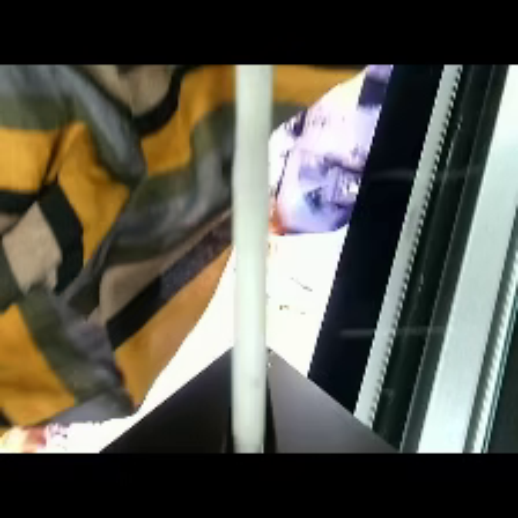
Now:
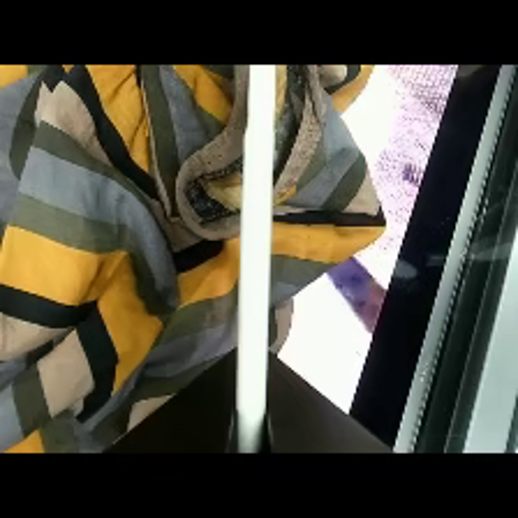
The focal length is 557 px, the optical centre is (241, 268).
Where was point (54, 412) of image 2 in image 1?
[24, 286]
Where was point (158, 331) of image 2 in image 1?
[125, 198]
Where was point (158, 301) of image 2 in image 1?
[121, 169]
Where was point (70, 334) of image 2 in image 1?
[32, 208]
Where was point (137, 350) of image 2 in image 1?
[103, 218]
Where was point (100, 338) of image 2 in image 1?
[63, 209]
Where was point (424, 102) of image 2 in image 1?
out of view
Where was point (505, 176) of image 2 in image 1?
out of view
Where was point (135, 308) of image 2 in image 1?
[97, 177]
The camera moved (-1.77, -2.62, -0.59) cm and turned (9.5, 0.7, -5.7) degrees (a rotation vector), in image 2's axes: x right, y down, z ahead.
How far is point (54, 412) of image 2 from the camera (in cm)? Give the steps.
Match in image 1: (24, 286)
Lens distortion: small
Without the rotation = (24, 286) rotated by (-9.5, -0.7, 5.7) degrees = (7, 357)
Parallax in y = 357 − 412 = -55 px
Pixels from centre = 357 − 268 = 89 px
Depth = (focal length × move down − pixels from centre × move ahead) ÷ parallax = (557 × (-2.62) − 89 × (-0.59)) ÷ (-55) = (-1459.34 − (-52.51)) ÷ (-55) = -1406.83 ÷ (-55) = 25.6 cm
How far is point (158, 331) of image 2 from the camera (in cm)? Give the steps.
Match in image 1: (125, 198)
Lens distortion: small
Without the rotation = (125, 198) rotated by (-9.5, -0.7, 5.7) degrees = (122, 279)
Parallax in y = 279 − 331 = -52 px
Pixels from centre = 279 − 268 = 11 px
Depth = (focal length × move down − pixels from centre × move ahead) ÷ parallax = (557 × (-2.62) − 11 × (-0.59)) ÷ (-52) = (-1459.34 − (-6.49)) ÷ (-52) = -1452.85 ÷ (-52) = 27.9 cm
